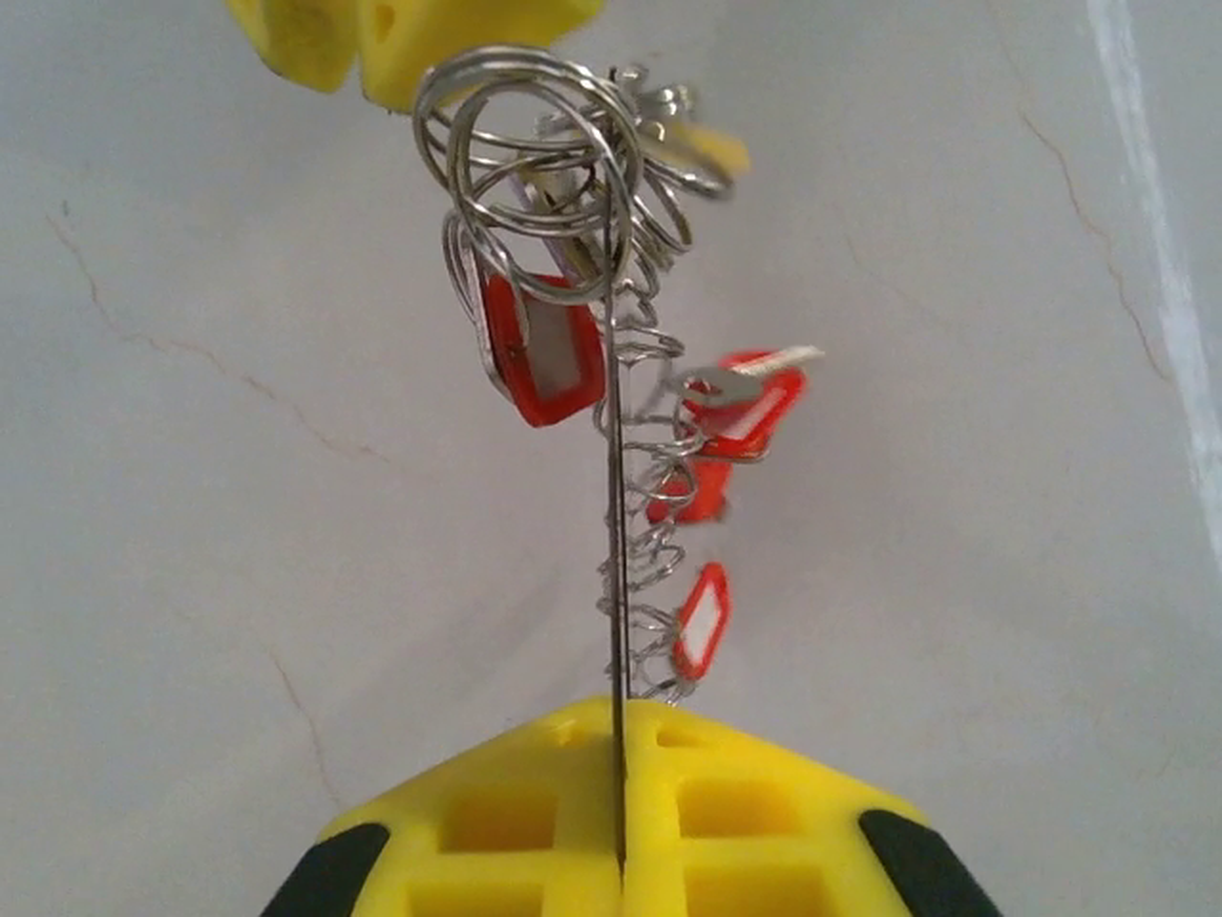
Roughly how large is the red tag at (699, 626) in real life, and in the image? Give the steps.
Real size ≈ 4.2 cm
Endpoints: (681, 673), (723, 569)
Apparent size = √((723 - 681)² + (673 - 569)²) = 112 px
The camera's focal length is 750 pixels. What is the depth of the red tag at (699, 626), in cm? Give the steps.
Depth = focal length · real size / apparent size = 750 · 4.2 / 112 = 28.1 cm
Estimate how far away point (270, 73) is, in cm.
31.0
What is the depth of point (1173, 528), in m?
0.234
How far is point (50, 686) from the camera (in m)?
0.376
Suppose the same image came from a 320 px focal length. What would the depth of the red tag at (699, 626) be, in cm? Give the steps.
Depth = focal length · real size / apparent size = 320 · 4.2 / 112 = 12.0 cm
